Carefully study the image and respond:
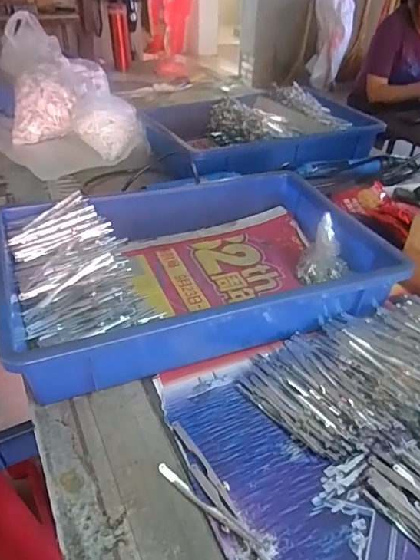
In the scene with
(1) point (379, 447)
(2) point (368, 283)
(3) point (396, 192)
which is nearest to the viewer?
(1) point (379, 447)

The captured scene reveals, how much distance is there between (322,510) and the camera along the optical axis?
0.331 metres

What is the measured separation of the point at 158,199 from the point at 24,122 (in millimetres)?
521

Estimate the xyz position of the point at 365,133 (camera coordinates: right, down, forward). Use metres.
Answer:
(0.316, -0.295, 0.898)

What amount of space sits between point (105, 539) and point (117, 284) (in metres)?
0.253

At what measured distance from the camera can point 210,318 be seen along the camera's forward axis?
1.326 ft

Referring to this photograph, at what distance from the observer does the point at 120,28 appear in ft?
5.354

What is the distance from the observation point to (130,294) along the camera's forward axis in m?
0.486

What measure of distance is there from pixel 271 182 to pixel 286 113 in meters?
0.378

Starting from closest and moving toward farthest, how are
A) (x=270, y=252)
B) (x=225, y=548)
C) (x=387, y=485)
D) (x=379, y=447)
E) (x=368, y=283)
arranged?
1. (x=225, y=548)
2. (x=387, y=485)
3. (x=379, y=447)
4. (x=368, y=283)
5. (x=270, y=252)

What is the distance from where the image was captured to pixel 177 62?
5.091ft

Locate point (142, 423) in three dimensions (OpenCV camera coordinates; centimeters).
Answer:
(-6.2, 13.2, 39.4)

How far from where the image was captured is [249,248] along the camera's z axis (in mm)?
640

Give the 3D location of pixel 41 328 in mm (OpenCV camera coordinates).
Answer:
(-174, 51, 457)

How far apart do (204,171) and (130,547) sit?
600 mm

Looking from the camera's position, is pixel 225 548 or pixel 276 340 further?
pixel 276 340

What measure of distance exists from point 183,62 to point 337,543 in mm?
1570

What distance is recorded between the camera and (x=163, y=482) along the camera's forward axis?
0.347 metres

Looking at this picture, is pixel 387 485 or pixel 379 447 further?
pixel 379 447

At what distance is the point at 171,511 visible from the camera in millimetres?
328

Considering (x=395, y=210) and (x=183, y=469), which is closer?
(x=183, y=469)

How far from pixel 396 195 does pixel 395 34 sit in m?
1.521

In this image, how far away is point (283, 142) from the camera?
0.814 m
